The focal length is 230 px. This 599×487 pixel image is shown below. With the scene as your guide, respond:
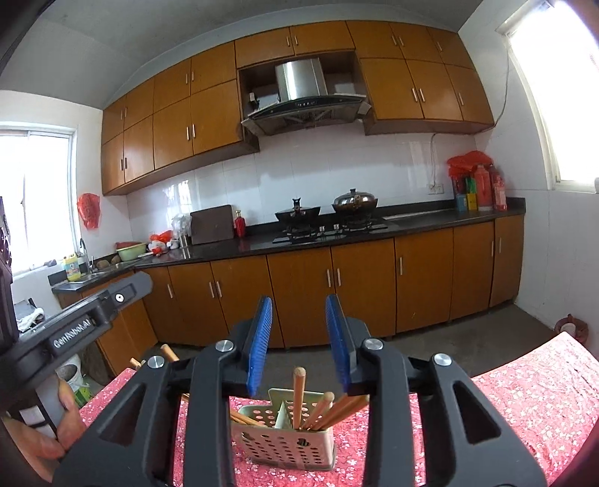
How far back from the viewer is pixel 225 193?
6.224ft

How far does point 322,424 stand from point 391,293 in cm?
128.1

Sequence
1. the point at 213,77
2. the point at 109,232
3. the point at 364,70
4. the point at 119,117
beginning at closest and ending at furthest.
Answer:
1. the point at 364,70
2. the point at 213,77
3. the point at 119,117
4. the point at 109,232

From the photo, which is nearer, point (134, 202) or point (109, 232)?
point (109, 232)

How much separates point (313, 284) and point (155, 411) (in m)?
1.33

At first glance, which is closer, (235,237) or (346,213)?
(346,213)

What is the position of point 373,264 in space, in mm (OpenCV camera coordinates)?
(430, 123, 1297)

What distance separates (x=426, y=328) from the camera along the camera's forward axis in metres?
1.41

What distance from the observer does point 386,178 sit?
1727 millimetres

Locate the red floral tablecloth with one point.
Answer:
(532, 386)

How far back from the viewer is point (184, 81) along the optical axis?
1.38m

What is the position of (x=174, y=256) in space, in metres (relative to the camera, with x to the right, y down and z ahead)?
(-0.947, 0.098, 1.583)

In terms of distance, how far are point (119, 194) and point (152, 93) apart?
1.10 m

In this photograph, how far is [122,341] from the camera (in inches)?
48.26

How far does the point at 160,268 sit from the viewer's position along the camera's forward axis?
1.47 metres

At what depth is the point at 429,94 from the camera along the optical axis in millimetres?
1227

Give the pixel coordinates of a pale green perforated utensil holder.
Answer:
(288, 448)

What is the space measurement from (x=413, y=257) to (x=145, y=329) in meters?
2.06

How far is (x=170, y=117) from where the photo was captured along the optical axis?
4.765 ft
